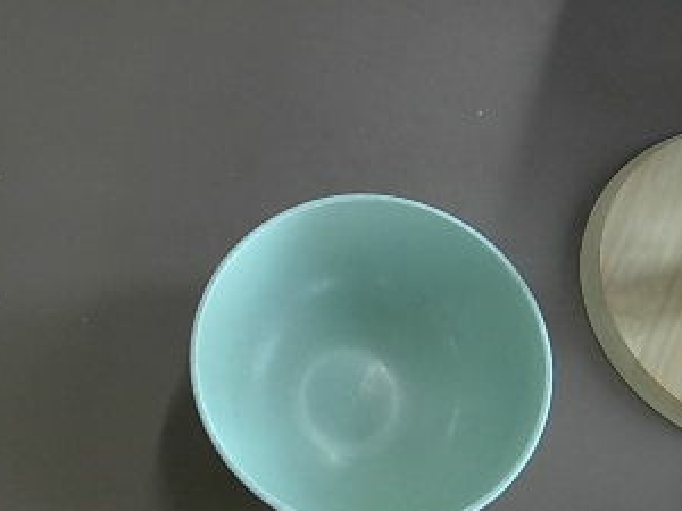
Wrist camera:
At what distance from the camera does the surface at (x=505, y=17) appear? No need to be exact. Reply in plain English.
Around 0.53 metres.

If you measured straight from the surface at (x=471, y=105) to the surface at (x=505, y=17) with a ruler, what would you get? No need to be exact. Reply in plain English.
Just about 0.05 metres.

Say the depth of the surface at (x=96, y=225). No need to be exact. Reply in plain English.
Roughly 0.47 metres from the viewpoint.

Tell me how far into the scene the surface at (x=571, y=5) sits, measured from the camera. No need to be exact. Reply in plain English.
The depth is 0.53 metres.

